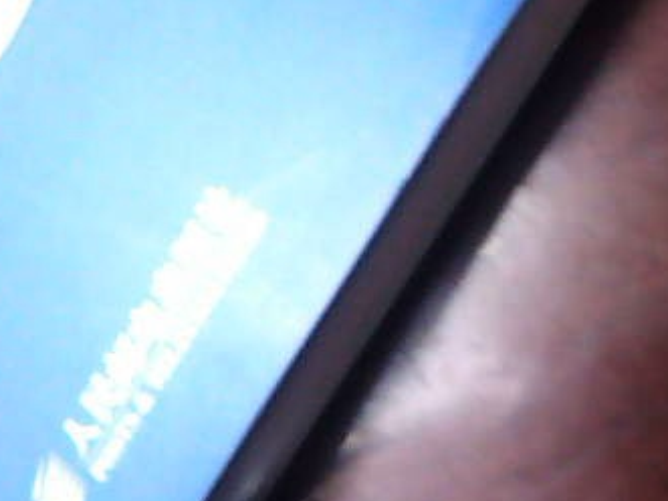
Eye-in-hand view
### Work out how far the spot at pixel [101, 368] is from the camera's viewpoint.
Its depth is about 9.0 cm.

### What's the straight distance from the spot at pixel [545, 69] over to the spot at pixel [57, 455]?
roughly 6.4 cm

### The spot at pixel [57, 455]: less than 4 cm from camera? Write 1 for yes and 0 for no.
0

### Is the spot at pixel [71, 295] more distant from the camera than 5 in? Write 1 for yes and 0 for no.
0

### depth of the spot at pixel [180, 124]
Looks like 8.8 cm.

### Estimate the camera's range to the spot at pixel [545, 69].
Depth: 9.7 cm.

